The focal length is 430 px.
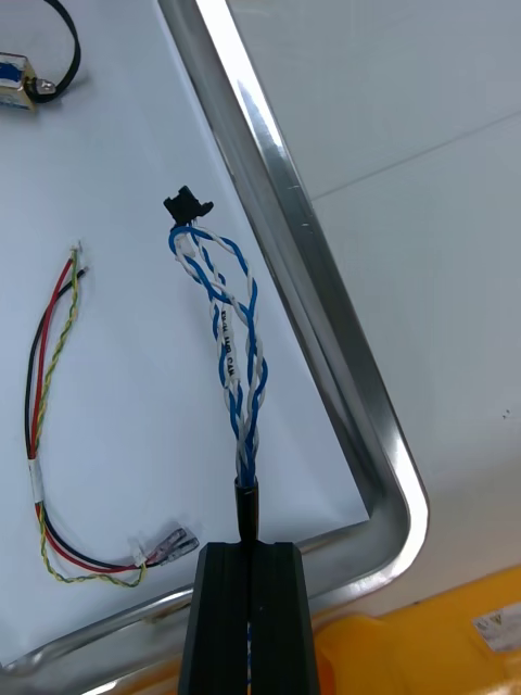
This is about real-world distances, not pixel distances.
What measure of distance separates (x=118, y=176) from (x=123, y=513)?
16.6cm

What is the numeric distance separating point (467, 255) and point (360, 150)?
0.239ft

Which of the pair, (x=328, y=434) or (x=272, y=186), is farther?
(x=328, y=434)

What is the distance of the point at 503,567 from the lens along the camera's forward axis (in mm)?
241

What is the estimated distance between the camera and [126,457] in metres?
0.216

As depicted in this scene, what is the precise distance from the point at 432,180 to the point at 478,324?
0.243ft

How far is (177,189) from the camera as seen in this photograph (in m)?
0.195

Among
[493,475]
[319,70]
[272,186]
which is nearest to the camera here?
[272,186]

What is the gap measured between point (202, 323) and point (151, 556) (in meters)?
0.127

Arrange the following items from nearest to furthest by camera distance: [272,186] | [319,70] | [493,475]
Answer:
[272,186], [319,70], [493,475]

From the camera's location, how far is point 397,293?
0.210 m

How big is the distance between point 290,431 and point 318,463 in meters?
0.023

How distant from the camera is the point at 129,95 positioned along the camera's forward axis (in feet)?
0.614

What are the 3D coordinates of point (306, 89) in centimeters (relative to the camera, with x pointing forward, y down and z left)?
(19.2, -11.7, -2.5)

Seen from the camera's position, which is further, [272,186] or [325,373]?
[325,373]

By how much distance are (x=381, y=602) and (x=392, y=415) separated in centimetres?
12.7

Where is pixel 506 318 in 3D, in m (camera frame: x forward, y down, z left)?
(0.215, -0.014, -0.129)

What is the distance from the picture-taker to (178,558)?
226mm

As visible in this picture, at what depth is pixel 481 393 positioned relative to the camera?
222 millimetres

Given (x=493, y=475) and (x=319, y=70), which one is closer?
(x=319, y=70)

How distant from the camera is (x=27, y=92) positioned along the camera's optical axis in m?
0.175

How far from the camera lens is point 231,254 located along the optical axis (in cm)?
20.0

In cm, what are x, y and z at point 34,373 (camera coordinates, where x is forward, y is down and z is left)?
(20.7, 1.3, 10.5)
